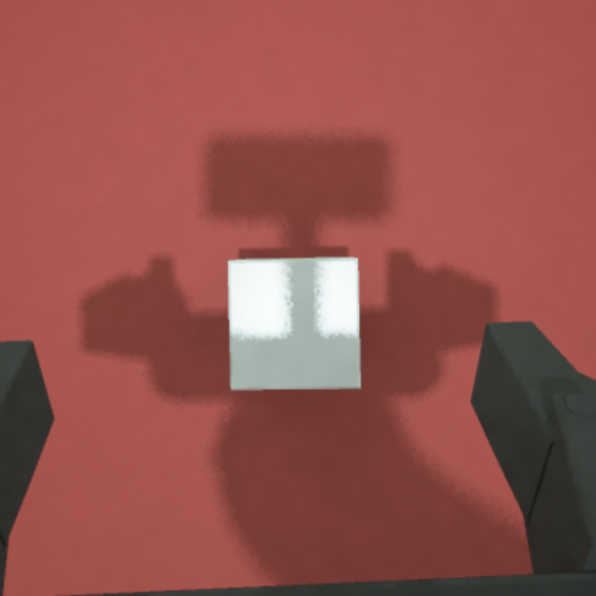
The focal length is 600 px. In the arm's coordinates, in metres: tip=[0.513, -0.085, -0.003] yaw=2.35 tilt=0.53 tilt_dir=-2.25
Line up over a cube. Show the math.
Cube: at (294, 324)
Where the gripper would land: (278, 320)
Error right in the picture: about 0.006 m
Error up in the picture: about -0.001 m
Picture right, in the arm's axes = (cos(yaw), sin(yaw)) = (cos(2.35), sin(2.35)) = (-0.703, 0.711)
Picture up, in the arm's axes = (-sin(yaw), cos(yaw)) = (-0.711, -0.703)
Move = error right * picture right + error up * picture up = 0.006 * (-0.703, 0.711) + (-0.001) * (-0.711, -0.703) = (-0.004, 0.005) m
New position = tip + move = (0.513, -0.085) + (-0.004, 0.005) = (0.509, -0.080) m
Length of the move = sqrt((-0.004)^2 + 0.005^2) = 0.006 m
Lined up before moving (within 0.02 m)? 0.006 < 0.02, so yes
